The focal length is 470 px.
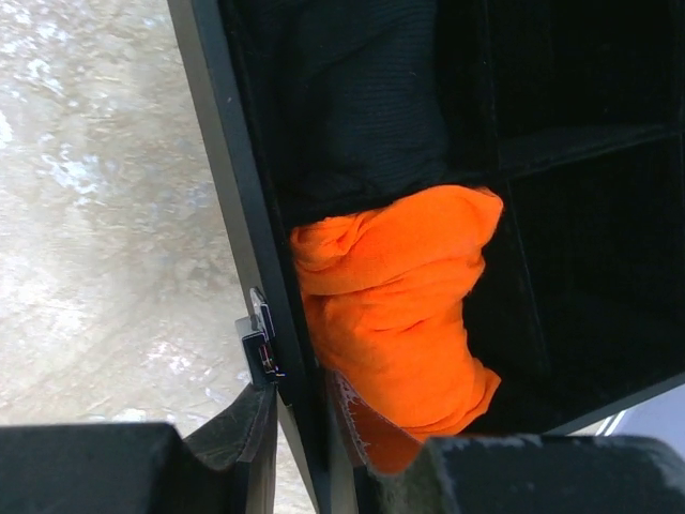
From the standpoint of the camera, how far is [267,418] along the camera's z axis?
96mm

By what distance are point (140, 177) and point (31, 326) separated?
0.069m

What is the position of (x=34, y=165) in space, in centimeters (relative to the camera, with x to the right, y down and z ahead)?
(-10.7, -3.2, 15.3)

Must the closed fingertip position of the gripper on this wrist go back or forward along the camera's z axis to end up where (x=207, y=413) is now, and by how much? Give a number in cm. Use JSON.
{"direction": "forward", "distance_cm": 5.3}

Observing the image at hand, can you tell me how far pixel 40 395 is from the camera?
0.171 meters

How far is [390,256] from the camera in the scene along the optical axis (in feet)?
0.472

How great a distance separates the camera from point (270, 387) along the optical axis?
0.379ft

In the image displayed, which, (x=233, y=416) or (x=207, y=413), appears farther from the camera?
(x=207, y=413)

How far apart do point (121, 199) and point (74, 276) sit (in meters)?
0.034

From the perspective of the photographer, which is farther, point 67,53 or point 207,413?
point 207,413

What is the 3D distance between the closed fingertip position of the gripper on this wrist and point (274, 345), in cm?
3.1

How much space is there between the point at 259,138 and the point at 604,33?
144 millimetres

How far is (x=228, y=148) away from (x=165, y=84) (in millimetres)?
79

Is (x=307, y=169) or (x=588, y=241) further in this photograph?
(x=588, y=241)

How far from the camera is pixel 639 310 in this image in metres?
0.197

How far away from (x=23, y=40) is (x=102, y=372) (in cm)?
12.2

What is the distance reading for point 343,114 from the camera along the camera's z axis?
0.137 meters

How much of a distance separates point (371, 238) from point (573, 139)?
86 mm

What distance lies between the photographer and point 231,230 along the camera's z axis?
0.149m

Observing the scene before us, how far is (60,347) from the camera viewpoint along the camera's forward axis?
0.170m

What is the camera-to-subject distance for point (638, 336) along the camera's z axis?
18.9 centimetres

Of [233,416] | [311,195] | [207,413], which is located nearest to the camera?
[233,416]

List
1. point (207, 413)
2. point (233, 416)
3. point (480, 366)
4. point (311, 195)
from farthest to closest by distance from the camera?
point (207, 413) → point (480, 366) → point (311, 195) → point (233, 416)

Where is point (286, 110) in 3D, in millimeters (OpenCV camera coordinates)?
(-17, -45, 142)

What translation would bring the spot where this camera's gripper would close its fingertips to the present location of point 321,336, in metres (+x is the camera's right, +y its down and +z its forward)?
(0.005, -0.011, 0.010)

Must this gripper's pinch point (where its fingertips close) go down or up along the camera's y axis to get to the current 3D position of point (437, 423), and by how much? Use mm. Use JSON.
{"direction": "down", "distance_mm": 20}

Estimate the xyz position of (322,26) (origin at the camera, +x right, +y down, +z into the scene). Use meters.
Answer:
(-0.006, -0.065, 0.131)
